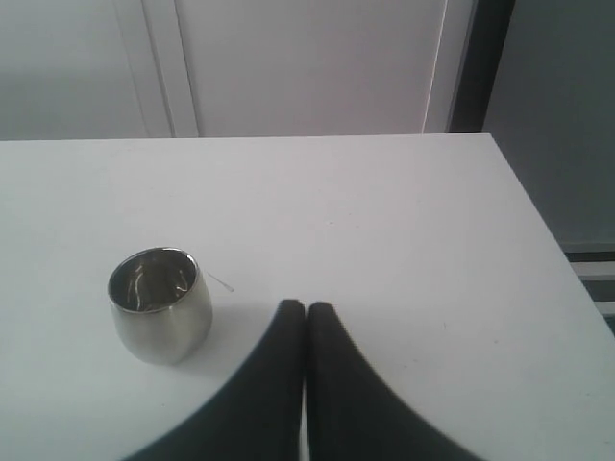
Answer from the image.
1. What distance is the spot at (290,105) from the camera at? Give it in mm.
1115 mm
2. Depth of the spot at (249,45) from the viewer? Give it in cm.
104.0 cm
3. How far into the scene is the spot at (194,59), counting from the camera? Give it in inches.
42.6 in
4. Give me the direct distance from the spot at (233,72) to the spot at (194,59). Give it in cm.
9.1 cm
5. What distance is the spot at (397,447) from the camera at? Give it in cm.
6.1 cm
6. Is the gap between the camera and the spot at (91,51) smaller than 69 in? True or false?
true
